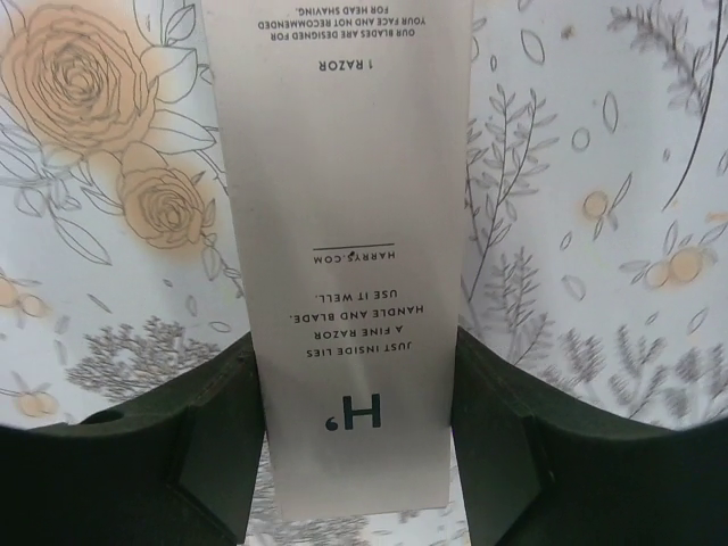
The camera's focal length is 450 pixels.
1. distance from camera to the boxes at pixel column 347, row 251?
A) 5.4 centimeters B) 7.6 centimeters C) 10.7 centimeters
C) 10.7 centimeters
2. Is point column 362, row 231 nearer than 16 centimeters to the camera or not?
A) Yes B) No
A) Yes
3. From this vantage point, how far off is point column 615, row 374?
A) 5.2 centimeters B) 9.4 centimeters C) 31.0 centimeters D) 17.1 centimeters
D) 17.1 centimeters
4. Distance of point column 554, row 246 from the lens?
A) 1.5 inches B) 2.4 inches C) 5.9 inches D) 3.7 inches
C) 5.9 inches
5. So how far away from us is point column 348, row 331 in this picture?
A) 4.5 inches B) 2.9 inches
A) 4.5 inches
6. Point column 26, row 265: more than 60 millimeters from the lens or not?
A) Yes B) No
A) Yes
